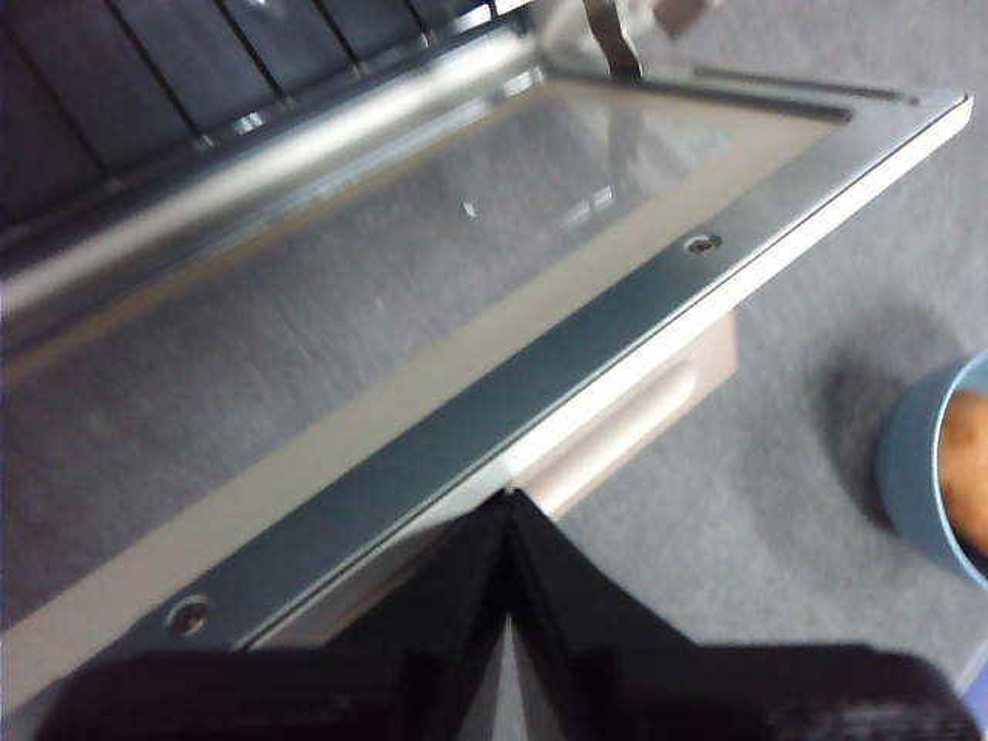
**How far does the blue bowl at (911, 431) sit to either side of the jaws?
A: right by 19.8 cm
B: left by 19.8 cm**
A

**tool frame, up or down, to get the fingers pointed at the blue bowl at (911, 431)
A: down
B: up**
A

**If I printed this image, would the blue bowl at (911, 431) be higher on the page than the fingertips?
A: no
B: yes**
B

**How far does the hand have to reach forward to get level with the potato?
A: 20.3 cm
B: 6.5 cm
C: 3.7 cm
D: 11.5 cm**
A

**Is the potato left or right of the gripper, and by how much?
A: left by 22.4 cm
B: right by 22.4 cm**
B

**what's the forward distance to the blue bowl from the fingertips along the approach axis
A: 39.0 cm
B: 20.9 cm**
B

